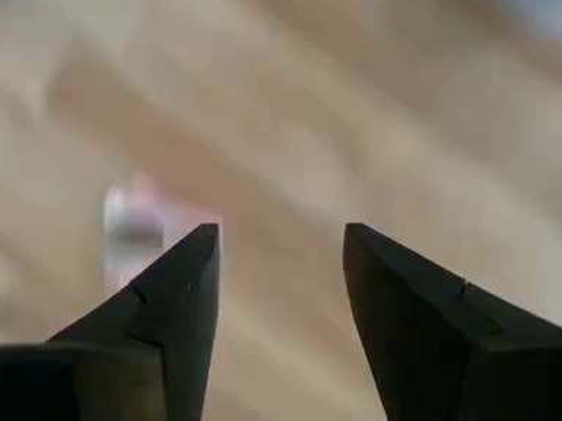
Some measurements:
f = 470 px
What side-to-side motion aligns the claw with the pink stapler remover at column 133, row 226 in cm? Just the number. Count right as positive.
-6.3
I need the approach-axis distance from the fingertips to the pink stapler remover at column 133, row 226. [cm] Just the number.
10.3
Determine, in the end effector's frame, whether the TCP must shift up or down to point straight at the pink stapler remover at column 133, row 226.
down
